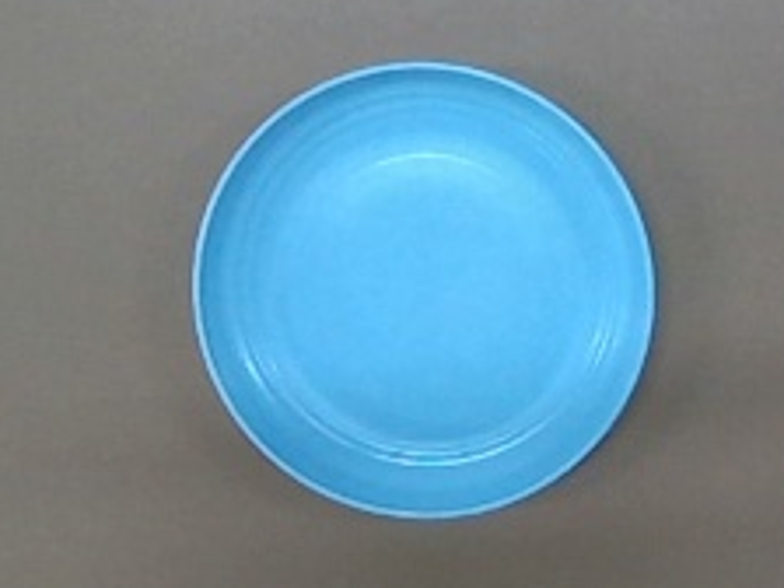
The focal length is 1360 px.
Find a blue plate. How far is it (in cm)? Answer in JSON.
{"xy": [425, 278], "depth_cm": 59.7}
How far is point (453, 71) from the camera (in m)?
0.568
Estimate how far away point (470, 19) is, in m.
0.593
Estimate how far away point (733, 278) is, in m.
0.600
